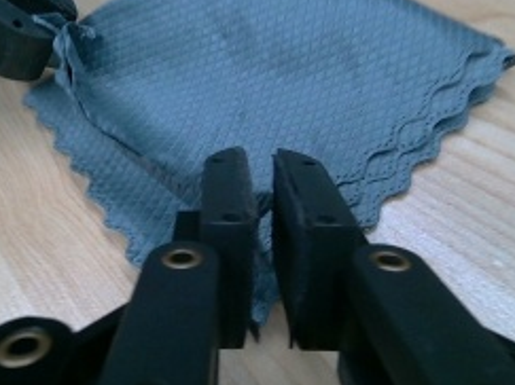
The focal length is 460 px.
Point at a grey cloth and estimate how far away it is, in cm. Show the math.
Location: (261, 51)
Opposite edges: (89, 175), (439, 15)
Size in the image = √((439 - 89)² + (175 - 15)²) = 385 px
Actual size ≈ 12.3 cm
Depth = focal length · actual size / size in the image = 460 · 12.3 / 385 = 14.7 cm
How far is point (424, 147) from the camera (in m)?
0.133
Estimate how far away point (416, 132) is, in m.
0.136
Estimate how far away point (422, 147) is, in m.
0.133
